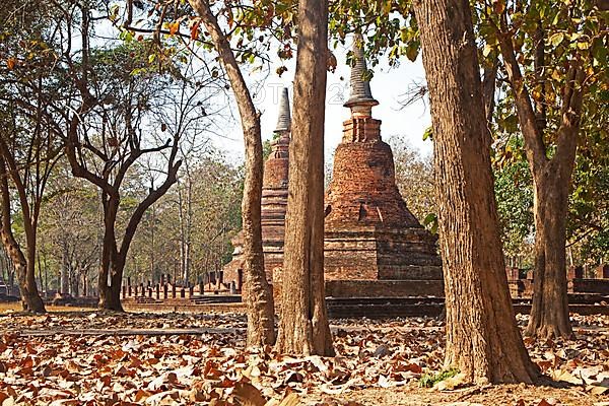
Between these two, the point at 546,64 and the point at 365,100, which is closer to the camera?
the point at 546,64

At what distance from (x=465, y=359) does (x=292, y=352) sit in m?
2.33

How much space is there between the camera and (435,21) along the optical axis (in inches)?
216

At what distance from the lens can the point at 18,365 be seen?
23.7 ft

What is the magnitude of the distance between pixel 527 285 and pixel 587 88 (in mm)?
16378

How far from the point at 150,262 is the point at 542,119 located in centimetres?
5377

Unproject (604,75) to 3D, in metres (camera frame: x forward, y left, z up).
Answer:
(9.34, -3.34, 1.42)

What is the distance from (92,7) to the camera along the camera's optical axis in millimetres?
19578

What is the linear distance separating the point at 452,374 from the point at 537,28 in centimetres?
660

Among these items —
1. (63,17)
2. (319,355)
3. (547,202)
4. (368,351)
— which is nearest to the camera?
(319,355)

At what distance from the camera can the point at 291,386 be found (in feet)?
17.9

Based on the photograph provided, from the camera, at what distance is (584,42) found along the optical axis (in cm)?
897

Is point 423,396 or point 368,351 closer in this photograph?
point 423,396

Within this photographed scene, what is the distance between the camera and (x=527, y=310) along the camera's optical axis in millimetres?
19766

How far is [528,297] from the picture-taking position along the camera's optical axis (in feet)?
76.5

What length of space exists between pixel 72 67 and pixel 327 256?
1100cm

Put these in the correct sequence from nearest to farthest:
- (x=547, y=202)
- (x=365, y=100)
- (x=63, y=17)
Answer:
(x=547, y=202) < (x=63, y=17) < (x=365, y=100)

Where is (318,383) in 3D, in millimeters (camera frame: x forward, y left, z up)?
(5586, -91, -1201)

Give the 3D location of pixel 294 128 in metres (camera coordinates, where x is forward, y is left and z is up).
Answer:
(7.50, 0.09, 0.67)

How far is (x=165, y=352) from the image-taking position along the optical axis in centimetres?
854

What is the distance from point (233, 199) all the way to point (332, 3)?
147ft

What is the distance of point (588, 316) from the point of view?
18641 millimetres

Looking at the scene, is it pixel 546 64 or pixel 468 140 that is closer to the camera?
pixel 468 140
